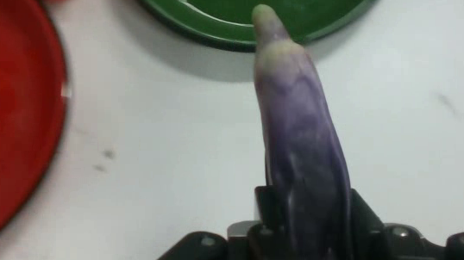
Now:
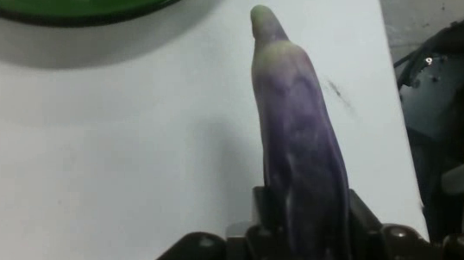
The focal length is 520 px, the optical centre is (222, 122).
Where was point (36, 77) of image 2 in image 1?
[223, 85]
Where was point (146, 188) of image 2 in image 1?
hidden
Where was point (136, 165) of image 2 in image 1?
hidden
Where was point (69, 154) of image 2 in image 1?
[249, 140]
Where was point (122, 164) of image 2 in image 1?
hidden
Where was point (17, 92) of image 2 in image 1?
[210, 96]
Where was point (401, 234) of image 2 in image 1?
on the gripper
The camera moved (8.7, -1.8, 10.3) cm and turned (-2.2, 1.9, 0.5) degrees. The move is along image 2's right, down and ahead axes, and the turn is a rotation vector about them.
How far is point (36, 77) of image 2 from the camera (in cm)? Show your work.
Same point in image 1: (223, 85)
Lens distortion: small
With the camera's turn undone = (223, 85) rotated by (2.2, -1.9, -0.5) degrees = (205, 65)
Disparity in x = 205 - 36 = 169 px
Pixels from centre = 205 - 222 = -17 px
Depth = (focal length × move right - pixels from centre × move ahead) / disparity = (520 × 8.7 - (-17) × 10.3) / 169 = (4524 - (-175.1)) / 169 = 4699.1 / 169 = 27.8 cm
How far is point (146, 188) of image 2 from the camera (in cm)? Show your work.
Same point in image 1: hidden, so can't triangulate
Estimated depth ≈ 26.7 cm
